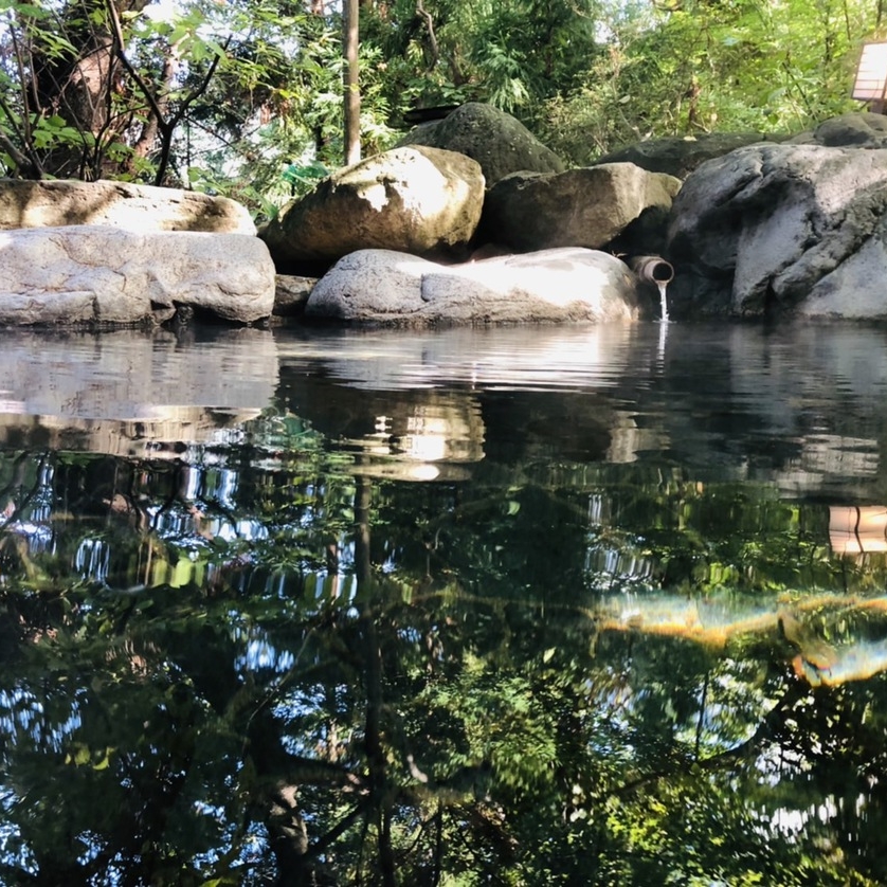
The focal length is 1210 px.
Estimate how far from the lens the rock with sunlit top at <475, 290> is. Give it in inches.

About 174.5 inches from the camera.

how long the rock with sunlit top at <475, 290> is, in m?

It's 1.200 metres long.

